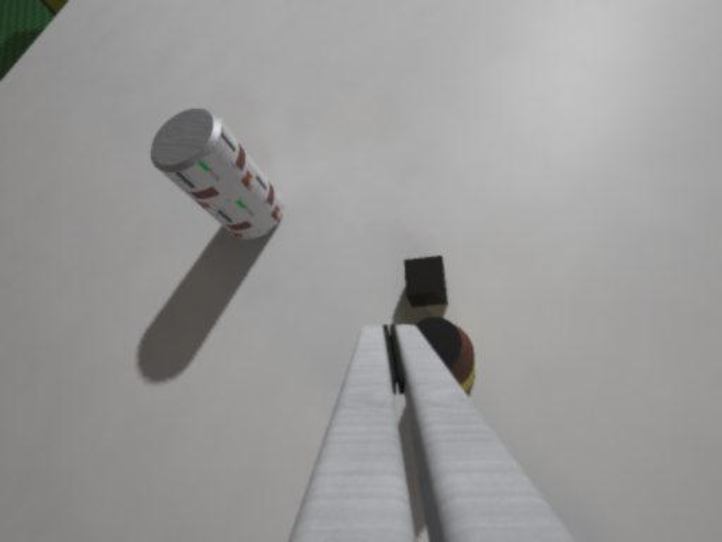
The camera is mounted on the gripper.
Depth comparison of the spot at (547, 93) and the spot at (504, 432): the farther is the spot at (547, 93).
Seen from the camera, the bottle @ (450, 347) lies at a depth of 8.5 inches.
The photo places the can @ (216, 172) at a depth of 12.6 inches.
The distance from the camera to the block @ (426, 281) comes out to 12.1 inches.
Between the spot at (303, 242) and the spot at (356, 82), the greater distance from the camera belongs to the spot at (356, 82).
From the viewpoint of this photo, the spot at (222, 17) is 23.9 inches away.
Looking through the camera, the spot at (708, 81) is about 13.6 inches away.
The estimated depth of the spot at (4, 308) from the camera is 18.6 inches.
